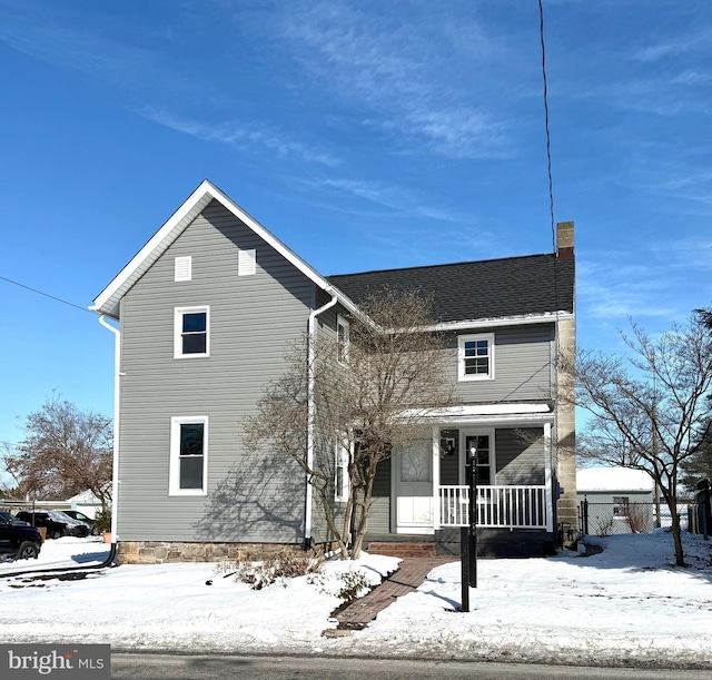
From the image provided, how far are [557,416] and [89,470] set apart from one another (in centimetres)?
2754

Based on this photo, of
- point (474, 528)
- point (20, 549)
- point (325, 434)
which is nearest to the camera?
point (474, 528)

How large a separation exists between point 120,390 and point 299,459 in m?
5.23

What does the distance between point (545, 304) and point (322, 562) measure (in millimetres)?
8970

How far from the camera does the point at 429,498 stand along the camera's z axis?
20219 millimetres

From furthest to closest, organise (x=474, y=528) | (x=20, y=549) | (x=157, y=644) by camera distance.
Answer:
(x=20, y=549), (x=474, y=528), (x=157, y=644)

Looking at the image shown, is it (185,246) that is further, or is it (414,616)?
(185,246)

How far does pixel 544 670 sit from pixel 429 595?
4.40m

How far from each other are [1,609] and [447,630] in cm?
693

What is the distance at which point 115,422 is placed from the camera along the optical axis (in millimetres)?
19938

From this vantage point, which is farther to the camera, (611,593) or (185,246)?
(185,246)

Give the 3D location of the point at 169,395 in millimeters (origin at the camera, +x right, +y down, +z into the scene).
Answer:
(-4448, 1328, 19672)

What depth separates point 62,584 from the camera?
1580 cm

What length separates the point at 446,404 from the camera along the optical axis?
18.7 m

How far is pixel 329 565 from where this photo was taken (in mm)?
15719

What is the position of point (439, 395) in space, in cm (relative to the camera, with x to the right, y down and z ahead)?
(191, 127, 1878)

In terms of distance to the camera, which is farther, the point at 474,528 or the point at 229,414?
the point at 229,414

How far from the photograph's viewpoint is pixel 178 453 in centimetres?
1948

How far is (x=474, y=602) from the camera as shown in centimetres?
1256

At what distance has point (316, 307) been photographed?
743 inches

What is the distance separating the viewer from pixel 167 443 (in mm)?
19484

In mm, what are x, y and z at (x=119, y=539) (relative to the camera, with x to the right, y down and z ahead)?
(-5589, 4708, 19484)

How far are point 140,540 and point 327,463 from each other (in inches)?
188
